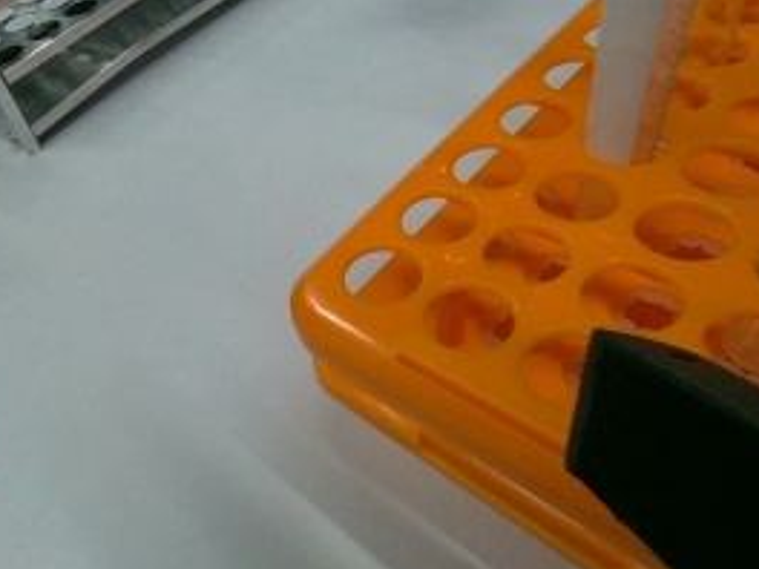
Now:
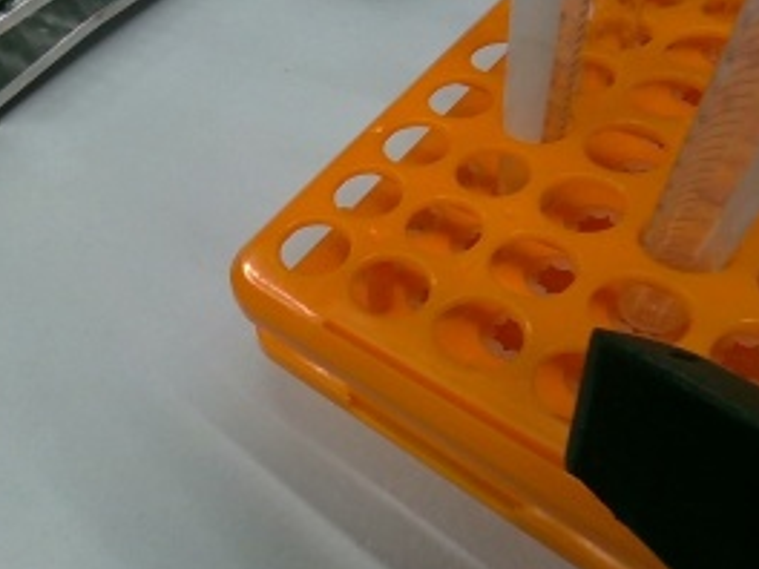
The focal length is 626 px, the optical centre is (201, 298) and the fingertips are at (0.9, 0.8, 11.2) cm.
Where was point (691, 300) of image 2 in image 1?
out of view
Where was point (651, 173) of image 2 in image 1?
out of view
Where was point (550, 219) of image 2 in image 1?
[649, 247]
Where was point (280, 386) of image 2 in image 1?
[338, 423]
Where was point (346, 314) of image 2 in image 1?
[421, 348]
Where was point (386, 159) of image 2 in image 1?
[457, 182]
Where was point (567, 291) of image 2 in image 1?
[673, 326]
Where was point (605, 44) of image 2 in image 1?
[693, 62]
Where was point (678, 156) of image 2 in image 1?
out of view
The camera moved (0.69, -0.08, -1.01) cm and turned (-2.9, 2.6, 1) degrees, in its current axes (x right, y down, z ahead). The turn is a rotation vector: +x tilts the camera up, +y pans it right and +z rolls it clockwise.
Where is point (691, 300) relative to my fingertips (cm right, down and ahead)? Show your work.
Same point in image 1: out of view, so can't triangulate
Estimated depth: about 12.7 cm
Right of the camera: about 10.1 cm
Down from the camera: about 0.0 cm
From the fingertips = (right, down, depth) - fingertips = (10.1, 0.0, 12.7) - (0.9, 0.8, 11.2) = (9.2, -0.8, 1.5) cm
Between the fingers? no
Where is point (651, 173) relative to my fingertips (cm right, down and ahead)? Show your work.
Same point in image 1: out of view, so can't triangulate
Estimated depth: about 14.8 cm
Right of the camera = (x - centre x) * depth / focal length = (651 - 201) * 14.8 / 626 = 10.6 cm
Down from the camera = (y - centre y) * depth / focal length = (173 - 298) * 14.8 / 626 = -3.0 cm
From the fingertips = (right, down, depth) - fingertips = (10.6, -3.0, 14.8) - (0.9, 0.8, 11.2) = (9.7, -3.8, 3.6) cm
Between the fingers? no
